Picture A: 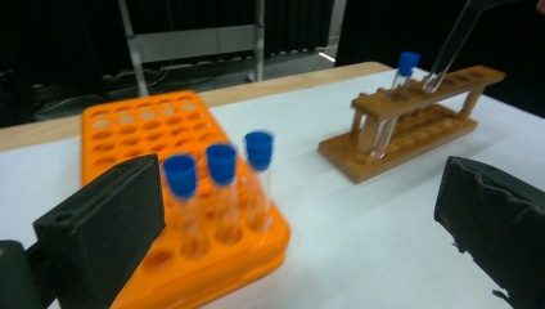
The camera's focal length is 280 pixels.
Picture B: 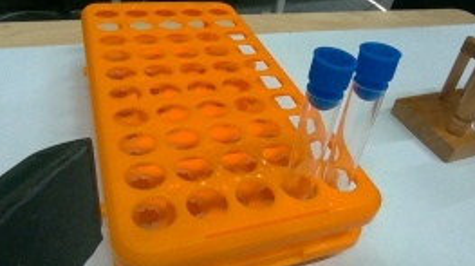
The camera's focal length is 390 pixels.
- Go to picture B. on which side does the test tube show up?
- right
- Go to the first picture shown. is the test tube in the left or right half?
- left
